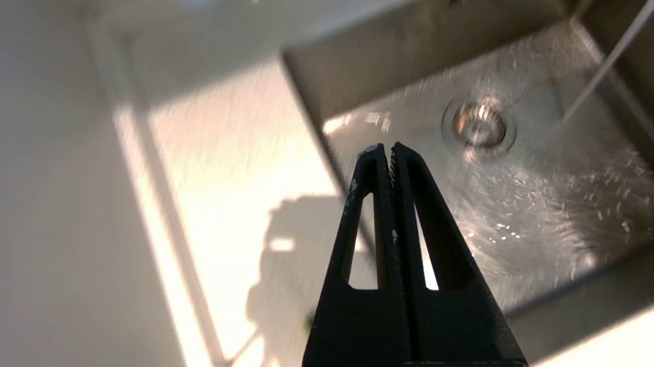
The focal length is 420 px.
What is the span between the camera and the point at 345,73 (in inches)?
21.34

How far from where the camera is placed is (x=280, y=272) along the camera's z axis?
36.0cm

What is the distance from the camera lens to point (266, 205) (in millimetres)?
378

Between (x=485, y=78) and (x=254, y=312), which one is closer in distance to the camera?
(x=254, y=312)

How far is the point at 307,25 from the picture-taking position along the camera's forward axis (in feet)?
1.398

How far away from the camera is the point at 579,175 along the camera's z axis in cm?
62.2

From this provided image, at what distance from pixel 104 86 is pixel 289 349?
0.285 metres

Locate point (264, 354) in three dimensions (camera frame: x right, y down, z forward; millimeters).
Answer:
(-50, 136, 338)

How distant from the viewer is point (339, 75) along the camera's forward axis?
54.2 cm

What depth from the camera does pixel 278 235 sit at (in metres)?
0.370

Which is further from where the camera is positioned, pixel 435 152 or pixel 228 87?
pixel 435 152

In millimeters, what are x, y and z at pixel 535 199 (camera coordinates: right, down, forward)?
(319, 25, 622)

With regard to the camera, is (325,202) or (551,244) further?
(551,244)

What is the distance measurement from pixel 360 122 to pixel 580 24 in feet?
1.298

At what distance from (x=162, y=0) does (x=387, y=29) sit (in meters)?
0.242

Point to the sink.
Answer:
(421, 130)

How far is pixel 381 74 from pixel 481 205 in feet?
0.822

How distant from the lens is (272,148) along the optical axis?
0.392m
